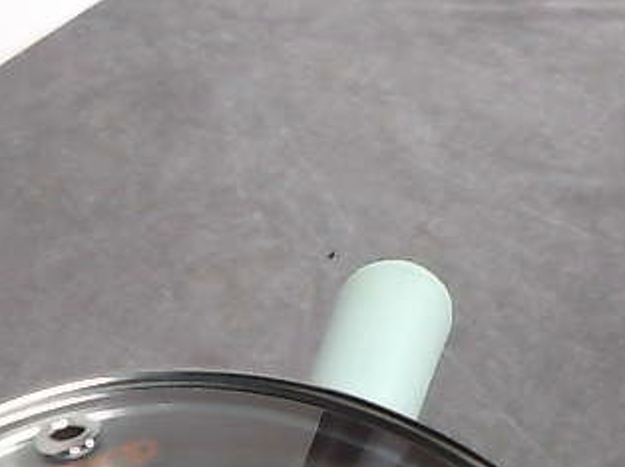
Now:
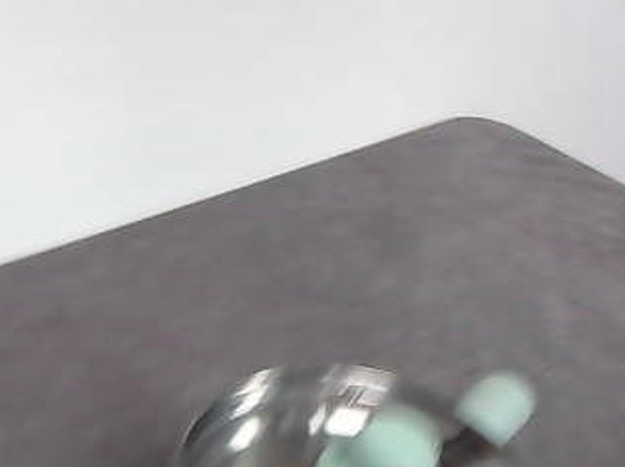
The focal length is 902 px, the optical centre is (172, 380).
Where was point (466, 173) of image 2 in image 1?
out of view
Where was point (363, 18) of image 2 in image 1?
out of view
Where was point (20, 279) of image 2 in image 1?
out of view
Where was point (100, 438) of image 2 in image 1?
out of view
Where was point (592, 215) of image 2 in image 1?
out of view
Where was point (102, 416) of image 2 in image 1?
out of view
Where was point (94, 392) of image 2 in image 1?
out of view
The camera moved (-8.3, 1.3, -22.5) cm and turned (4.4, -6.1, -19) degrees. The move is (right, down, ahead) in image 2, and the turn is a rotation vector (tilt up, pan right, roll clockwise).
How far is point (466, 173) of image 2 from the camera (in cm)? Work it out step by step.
Match in image 1: out of view, so can't triangulate
Depth by eye ≈ 88.6 cm
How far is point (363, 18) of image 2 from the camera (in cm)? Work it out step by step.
Match in image 1: out of view, so can't triangulate
Depth by eye ≈ 80.2 cm
